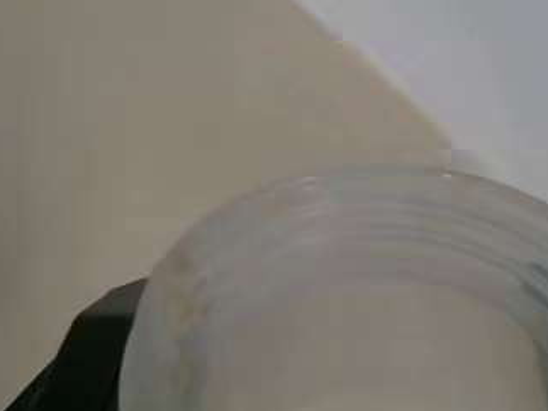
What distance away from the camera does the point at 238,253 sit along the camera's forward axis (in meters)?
0.081

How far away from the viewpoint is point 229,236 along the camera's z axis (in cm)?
8.1

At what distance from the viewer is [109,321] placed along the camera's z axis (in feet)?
0.238

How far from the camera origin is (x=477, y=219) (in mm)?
83

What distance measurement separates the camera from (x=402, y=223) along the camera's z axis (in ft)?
0.282

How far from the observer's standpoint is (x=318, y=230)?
0.276 feet

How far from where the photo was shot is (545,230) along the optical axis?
3.05 inches

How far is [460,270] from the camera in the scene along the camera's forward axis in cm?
8.6
